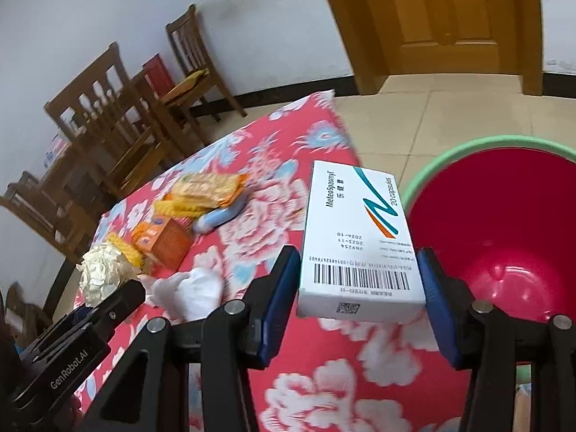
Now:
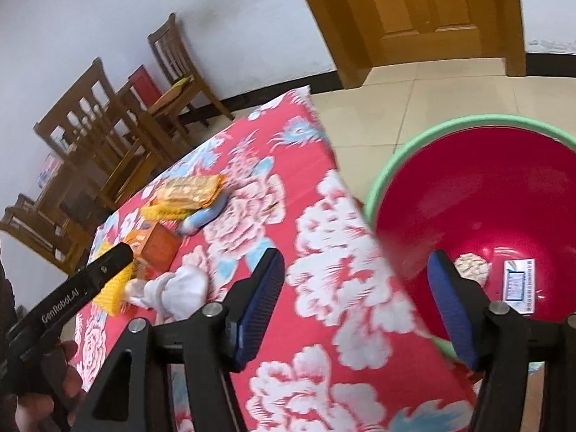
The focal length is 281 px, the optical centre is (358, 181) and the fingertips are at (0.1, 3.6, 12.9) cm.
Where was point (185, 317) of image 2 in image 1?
[203, 316]
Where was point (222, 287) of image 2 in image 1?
[238, 292]
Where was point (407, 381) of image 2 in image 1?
[433, 398]
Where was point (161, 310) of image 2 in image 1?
[173, 312]
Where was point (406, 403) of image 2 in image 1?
[431, 419]
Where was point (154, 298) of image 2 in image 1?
[165, 298]
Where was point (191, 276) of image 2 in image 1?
[206, 278]
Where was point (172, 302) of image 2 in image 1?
[185, 304]
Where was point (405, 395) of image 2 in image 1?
[431, 412]
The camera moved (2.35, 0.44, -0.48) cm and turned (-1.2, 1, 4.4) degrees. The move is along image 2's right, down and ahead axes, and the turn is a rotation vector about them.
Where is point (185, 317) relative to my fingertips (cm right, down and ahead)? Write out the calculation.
In image 1: (203, 316)
Lens distortion: too large to triangulate
Depth ≈ 18.9 cm
Right of the camera ≈ -15.0 cm
Down from the camera ≈ 11.8 cm
Offset = (right, down, depth) - fingertips = (-15.0, 11.8, 18.9) - (0.1, 3.6, 12.9) = (-15.1, 8.2, 6.0) cm
Between the fingers? no
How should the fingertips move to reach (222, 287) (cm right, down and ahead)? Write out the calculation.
In image 1: (238, 292)
Lens distortion: too large to triangulate
Depth ≈ 22.5 cm
Right of the camera ≈ -12.6 cm
Down from the camera ≈ 9.8 cm
Offset = (right, down, depth) - fingertips = (-12.6, 9.8, 22.5) - (0.1, 3.6, 12.9) = (-12.7, 6.2, 9.6) cm
Between the fingers? no
